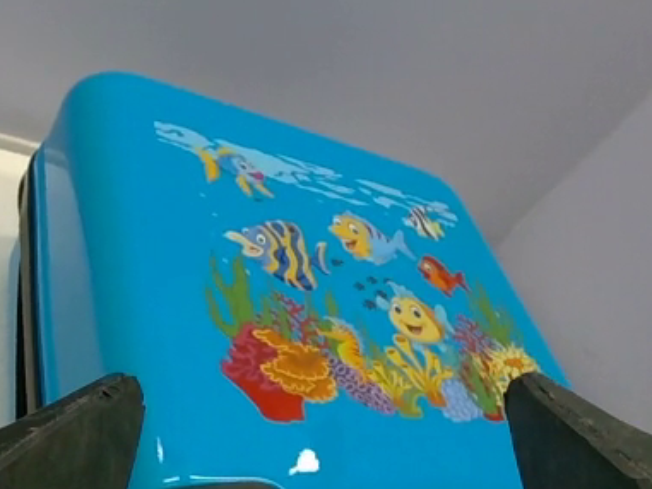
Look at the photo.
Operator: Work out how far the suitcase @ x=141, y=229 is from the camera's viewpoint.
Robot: roughly 375 millimeters
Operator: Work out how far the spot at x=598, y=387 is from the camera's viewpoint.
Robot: roughly 939 millimeters
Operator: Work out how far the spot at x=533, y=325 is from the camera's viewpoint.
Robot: roughly 554 millimeters
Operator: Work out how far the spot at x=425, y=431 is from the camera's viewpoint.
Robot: roughly 386 millimeters
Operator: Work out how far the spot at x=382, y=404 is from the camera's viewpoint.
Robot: roughly 382 millimeters
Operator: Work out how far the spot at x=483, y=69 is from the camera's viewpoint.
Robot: roughly 870 millimeters
